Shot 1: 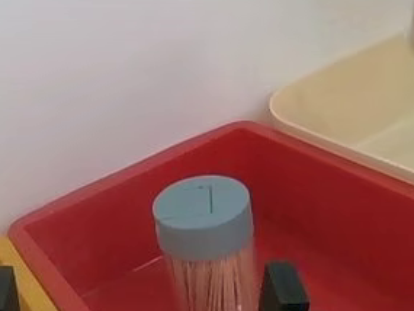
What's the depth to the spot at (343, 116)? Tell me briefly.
Approximately 18.8 in.
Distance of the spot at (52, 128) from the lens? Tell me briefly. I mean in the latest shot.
Close to 13.2 in.
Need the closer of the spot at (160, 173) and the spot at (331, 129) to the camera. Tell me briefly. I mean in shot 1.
The spot at (160, 173), I think.
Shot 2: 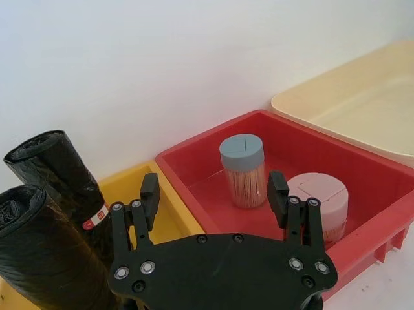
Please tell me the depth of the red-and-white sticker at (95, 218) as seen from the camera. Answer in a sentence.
I'd say 10.1 in.
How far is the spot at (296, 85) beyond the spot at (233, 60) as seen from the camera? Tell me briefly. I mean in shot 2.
by 2.9 in
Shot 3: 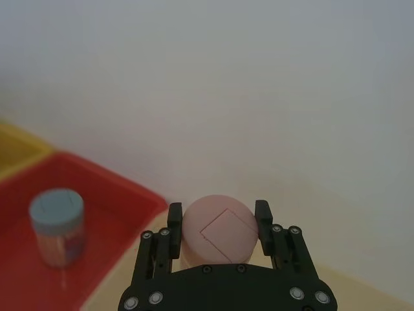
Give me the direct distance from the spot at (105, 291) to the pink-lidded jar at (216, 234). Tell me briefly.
Best guess: 5.6 in.
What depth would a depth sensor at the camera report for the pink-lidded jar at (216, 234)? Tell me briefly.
Maybe 5.8 in.
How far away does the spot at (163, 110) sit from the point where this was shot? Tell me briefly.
Close to 11.2 in.
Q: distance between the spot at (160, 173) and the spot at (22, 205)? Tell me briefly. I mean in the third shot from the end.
Estimated: 3.7 in.
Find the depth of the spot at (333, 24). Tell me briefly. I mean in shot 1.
18.2 in.
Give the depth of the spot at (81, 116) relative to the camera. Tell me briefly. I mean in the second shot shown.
Approximately 11.5 in.
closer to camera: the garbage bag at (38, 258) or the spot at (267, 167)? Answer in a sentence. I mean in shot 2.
The garbage bag at (38, 258) is closer.
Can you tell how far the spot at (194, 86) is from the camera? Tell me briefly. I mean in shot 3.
Around 10.2 in.
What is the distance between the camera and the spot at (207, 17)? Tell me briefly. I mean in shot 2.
Somewhere near 12.9 in.
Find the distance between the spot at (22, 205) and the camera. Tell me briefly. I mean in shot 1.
Roughly 13.3 in.
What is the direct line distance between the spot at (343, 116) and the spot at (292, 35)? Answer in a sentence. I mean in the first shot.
I'd say 3.2 in.
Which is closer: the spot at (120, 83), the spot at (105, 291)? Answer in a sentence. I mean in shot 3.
The nearer one is the spot at (105, 291).
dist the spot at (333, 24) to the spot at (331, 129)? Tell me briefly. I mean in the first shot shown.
3.1 in
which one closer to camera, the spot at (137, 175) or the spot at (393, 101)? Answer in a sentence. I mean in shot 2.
The spot at (137, 175) is nearer.
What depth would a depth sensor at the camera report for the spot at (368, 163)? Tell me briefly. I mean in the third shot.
Close to 9.0 in.
